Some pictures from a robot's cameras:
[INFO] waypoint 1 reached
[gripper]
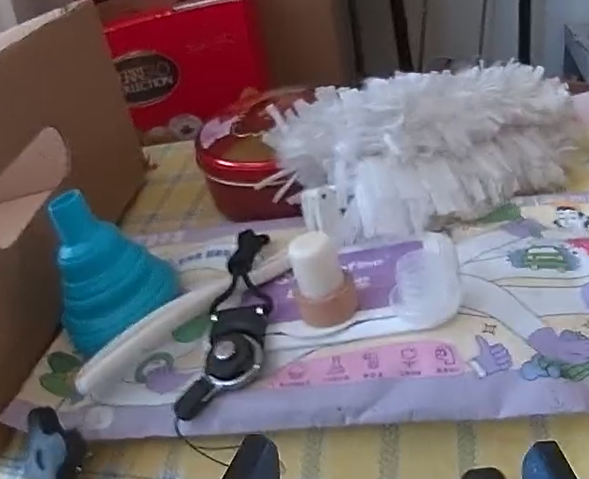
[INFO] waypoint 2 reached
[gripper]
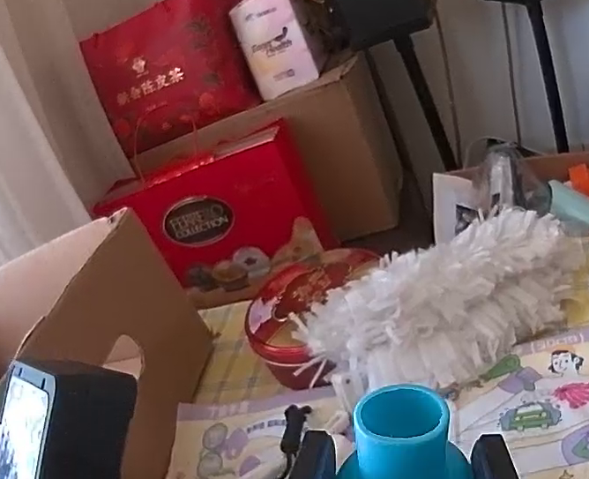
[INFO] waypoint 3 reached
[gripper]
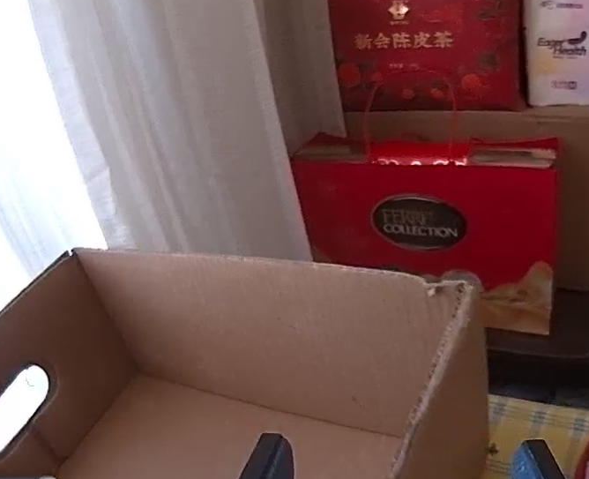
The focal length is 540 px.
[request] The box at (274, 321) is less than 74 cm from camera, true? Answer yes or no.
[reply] yes
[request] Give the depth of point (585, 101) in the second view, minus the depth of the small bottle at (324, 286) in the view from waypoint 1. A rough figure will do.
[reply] 80 cm
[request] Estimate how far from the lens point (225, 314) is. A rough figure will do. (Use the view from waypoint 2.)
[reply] around 51 cm
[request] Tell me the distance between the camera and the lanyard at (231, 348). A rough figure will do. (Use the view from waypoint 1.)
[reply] around 20 cm
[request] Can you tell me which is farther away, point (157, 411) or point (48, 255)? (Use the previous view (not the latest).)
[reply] point (48, 255)
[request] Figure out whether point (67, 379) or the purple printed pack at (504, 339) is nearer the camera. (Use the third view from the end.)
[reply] the purple printed pack at (504, 339)
